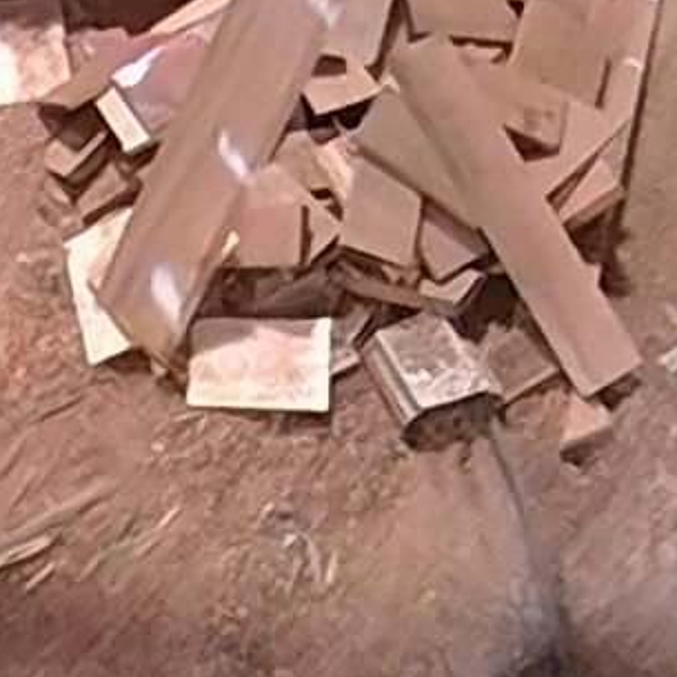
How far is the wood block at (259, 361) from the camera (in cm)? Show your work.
Opposite edges: (186, 367), (331, 367)
Physical size ≈ 7.1 cm
Size in the image = 331 - 186 = 145 px
Focal length ≈ 1280 px
Depth = focal length * physical size / size in the image = 1280 * 7.1 / 145 = 62.7 cm
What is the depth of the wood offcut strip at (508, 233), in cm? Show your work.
Opposite edges: (409, 42), (617, 385)
Physical size ≈ 19.9 cm
Size in the image = sqrt((617 - 409)^2 + (385 - 42)^2) = 401 px
Depth = focal length * physical size / size in the image = 1280 * 19.9 / 401 = 63.5 cm
